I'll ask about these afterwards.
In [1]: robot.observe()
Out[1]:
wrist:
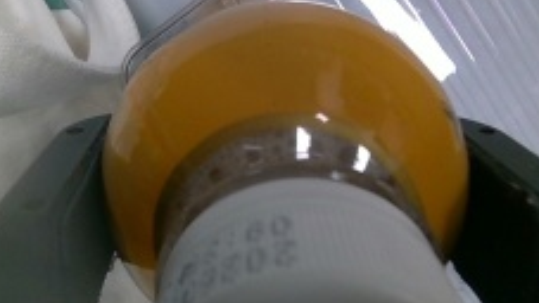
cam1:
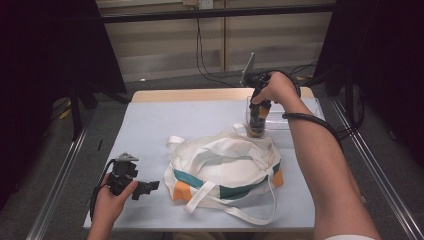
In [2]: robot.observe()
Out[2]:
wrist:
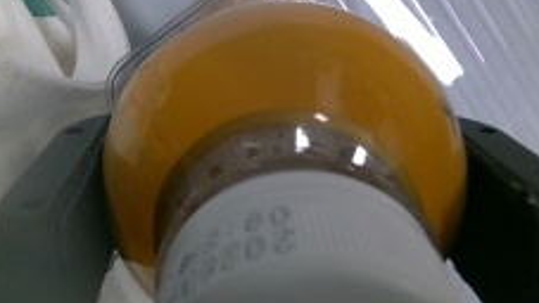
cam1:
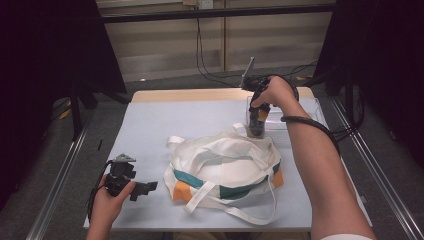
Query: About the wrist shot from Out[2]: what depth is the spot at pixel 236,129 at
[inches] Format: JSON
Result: {"result_in": 2.8}
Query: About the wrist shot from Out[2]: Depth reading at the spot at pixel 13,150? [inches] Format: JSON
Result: {"result_in": 5.4}
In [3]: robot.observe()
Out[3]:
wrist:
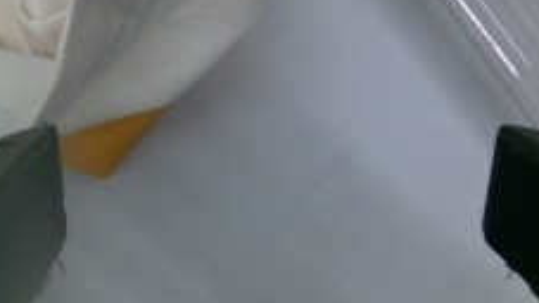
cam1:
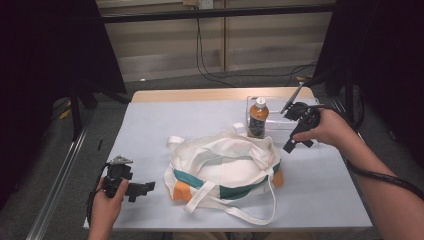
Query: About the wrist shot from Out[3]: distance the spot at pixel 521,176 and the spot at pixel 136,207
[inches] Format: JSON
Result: {"result_in": 6.5}
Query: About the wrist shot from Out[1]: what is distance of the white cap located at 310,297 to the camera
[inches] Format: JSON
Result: {"result_in": 2.0}
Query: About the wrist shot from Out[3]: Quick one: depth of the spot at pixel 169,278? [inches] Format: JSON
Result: {"result_in": 9.0}
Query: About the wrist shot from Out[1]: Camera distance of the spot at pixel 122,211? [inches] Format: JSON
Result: {"result_in": 3.2}
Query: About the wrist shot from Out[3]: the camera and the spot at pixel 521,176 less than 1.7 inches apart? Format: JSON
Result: {"result": false}
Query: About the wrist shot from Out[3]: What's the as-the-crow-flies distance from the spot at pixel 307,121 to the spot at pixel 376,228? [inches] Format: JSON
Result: {"result_in": 2.2}
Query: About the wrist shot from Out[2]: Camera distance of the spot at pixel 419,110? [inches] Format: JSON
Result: {"result_in": 3.2}
